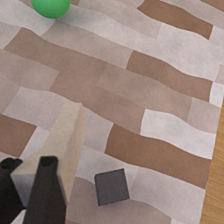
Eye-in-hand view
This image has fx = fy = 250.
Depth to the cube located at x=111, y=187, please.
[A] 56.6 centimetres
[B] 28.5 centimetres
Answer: B
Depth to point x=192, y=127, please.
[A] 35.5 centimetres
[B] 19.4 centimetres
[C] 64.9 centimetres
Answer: A
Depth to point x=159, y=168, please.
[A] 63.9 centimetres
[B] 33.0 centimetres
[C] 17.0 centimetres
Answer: B
